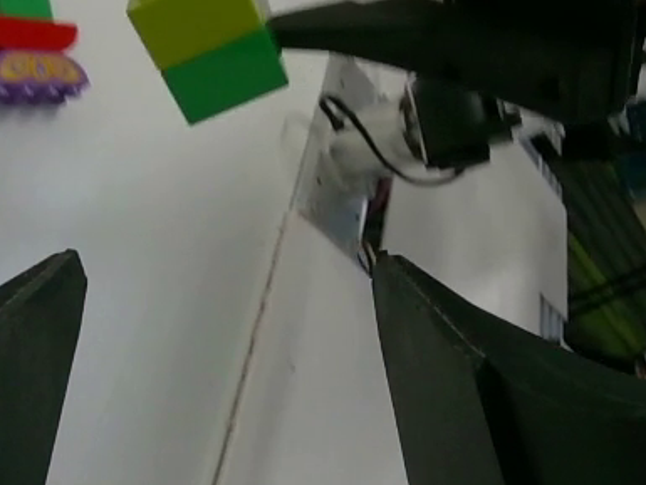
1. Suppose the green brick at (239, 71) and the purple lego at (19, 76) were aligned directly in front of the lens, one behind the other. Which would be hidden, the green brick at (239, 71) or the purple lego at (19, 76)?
the purple lego
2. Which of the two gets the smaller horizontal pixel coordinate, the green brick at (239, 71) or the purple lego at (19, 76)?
the purple lego
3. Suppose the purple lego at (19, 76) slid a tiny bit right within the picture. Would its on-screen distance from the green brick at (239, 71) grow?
no
